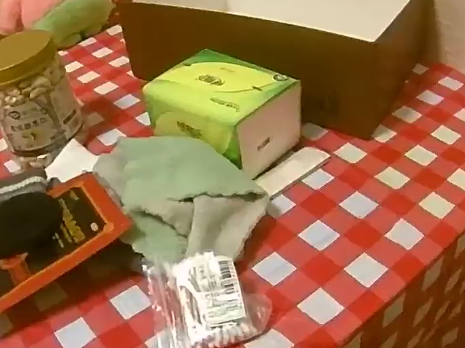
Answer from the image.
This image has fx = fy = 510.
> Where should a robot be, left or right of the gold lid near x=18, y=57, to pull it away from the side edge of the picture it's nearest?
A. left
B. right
B. right
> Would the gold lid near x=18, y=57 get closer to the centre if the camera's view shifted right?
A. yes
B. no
B. no
